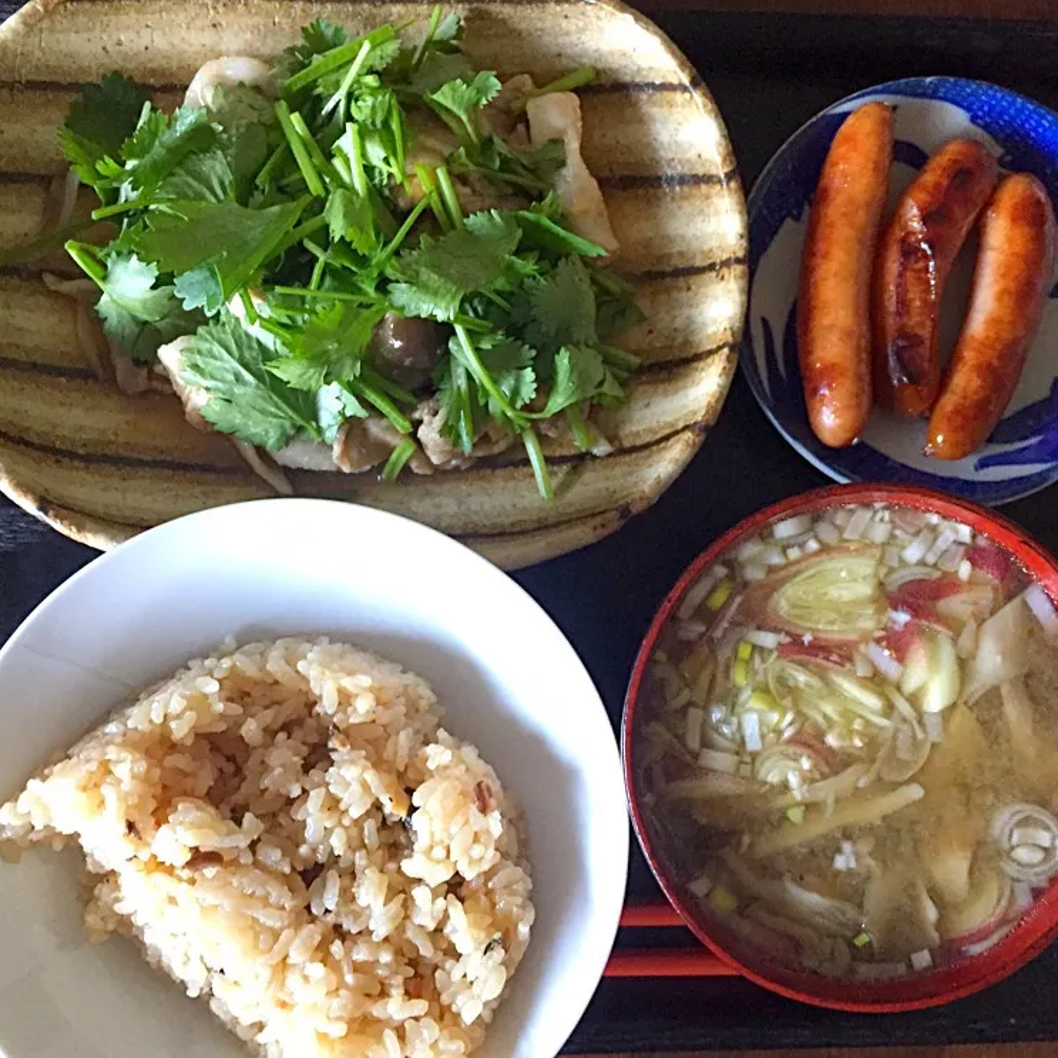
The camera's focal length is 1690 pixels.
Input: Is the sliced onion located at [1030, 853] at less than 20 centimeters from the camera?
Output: No
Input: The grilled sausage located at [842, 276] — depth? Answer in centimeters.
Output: 41.2
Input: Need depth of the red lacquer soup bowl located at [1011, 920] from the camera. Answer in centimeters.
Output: 39.1
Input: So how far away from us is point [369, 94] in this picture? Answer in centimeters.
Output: 38.4
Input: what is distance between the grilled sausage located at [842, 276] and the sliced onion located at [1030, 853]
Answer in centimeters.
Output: 14.4
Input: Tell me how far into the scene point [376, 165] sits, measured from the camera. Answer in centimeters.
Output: 38.6
